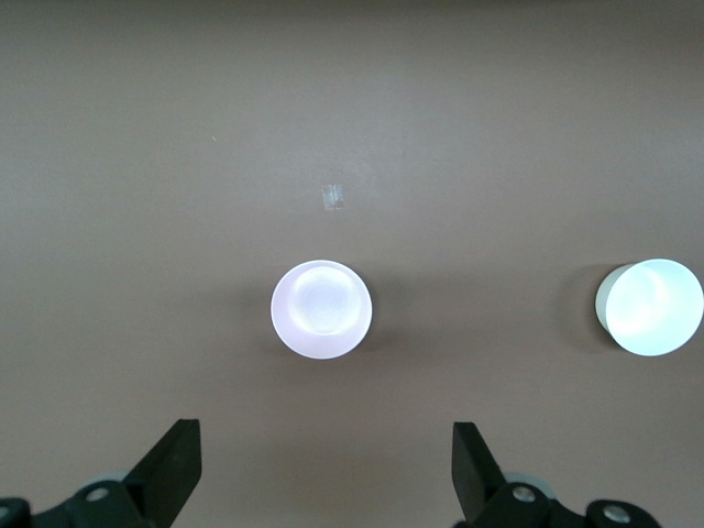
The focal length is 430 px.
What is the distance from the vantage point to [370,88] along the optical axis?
1.690ft

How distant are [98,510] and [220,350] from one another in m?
0.475

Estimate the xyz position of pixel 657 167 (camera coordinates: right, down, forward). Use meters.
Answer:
(0.377, -0.126, 0.528)

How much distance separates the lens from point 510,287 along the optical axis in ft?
1.789

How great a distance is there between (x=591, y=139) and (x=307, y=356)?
44.0 centimetres

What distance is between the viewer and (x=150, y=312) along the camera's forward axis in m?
0.547

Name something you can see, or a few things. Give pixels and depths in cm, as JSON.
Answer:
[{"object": "white bowl", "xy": [649, 307], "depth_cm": 53.9}, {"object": "pink bowl", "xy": [321, 309], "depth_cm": 54.8}]

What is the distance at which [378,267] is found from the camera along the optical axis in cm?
54.3

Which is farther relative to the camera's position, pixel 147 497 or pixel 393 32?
pixel 393 32

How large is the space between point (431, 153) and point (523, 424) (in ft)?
1.233

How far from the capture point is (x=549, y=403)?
0.564 m

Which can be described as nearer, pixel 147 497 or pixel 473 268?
pixel 147 497

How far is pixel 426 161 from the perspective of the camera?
20.71 inches

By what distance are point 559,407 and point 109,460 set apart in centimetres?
60.9

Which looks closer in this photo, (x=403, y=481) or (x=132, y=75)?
(x=132, y=75)

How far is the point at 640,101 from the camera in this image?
518mm

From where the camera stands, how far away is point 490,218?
0.535 m

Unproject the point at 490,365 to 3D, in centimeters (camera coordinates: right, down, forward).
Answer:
(17.6, 12.7, 55.8)
